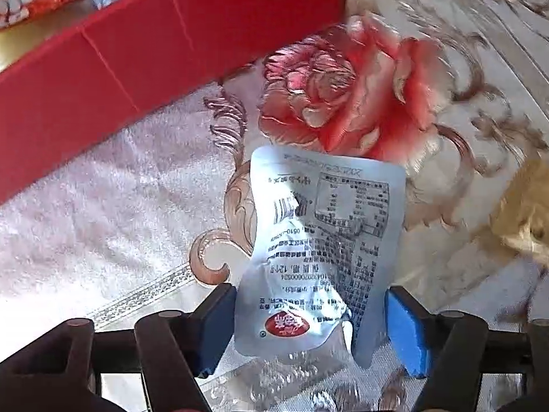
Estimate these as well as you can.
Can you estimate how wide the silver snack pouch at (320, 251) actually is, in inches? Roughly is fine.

approx. 2 in

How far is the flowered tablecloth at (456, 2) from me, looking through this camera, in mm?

approx. 215 mm

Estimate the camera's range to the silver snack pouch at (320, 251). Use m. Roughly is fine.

approx. 0.15 m

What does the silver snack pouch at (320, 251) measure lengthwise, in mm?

approx. 74 mm

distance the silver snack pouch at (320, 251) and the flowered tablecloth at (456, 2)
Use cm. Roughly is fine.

approx. 17 cm

